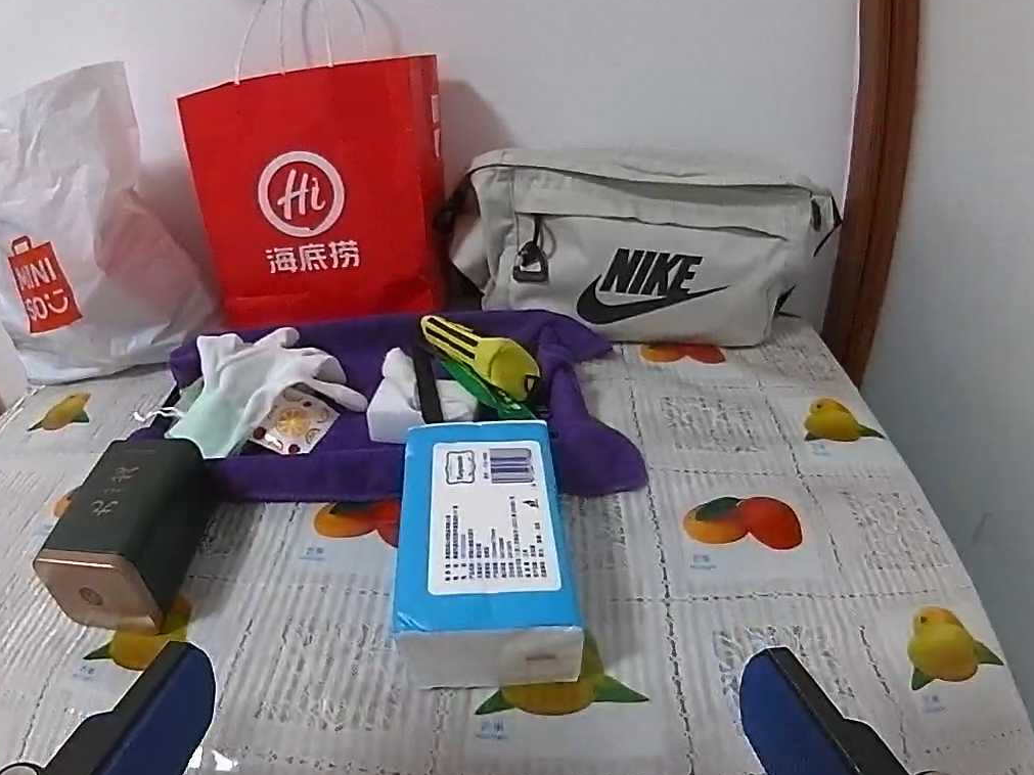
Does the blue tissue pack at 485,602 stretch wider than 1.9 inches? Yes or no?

yes

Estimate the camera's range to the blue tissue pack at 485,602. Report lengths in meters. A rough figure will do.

0.29 meters

